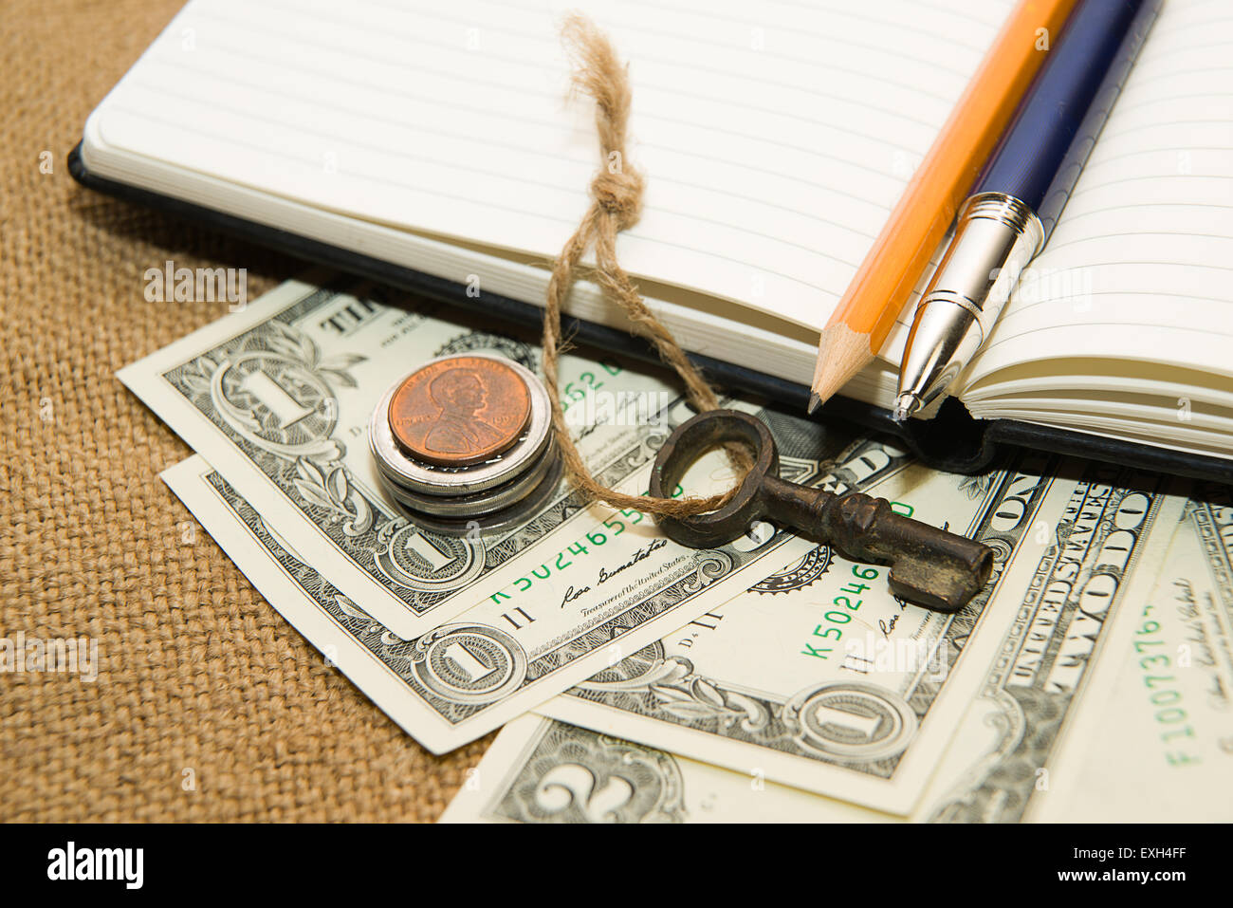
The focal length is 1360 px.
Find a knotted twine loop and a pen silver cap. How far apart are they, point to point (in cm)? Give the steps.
Knotted twine loop: at (609, 273), depth ~ 18.6 cm
Pen silver cap: at (966, 294), depth ~ 17.2 cm
Gap in the image plane ~ 4.5 cm
Depth gap = 18.6 - 17.2 = 1.4 cm
Straight-line distance = sqrt(gap in the image plane**2 + depth gap**2) = sqrt(4.5**2 + 1.4**2) = 4.7 cm
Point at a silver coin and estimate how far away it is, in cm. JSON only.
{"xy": [461, 473], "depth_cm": 18.3}
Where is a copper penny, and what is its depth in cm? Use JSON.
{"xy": [460, 411], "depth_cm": 18.8}
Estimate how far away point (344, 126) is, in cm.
20.4
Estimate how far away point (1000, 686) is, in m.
0.170
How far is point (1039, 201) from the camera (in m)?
0.180
